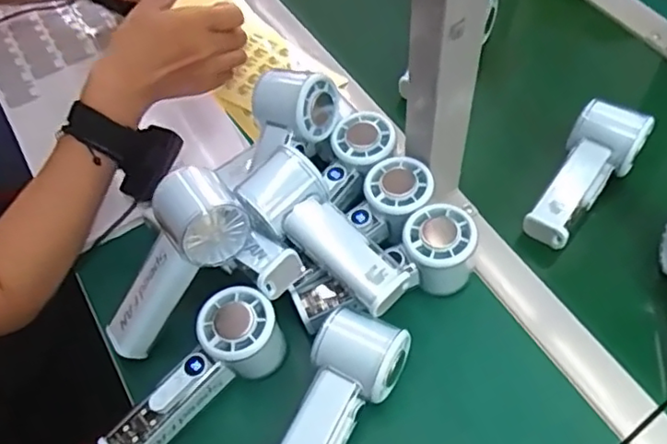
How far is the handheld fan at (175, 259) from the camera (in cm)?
45.7
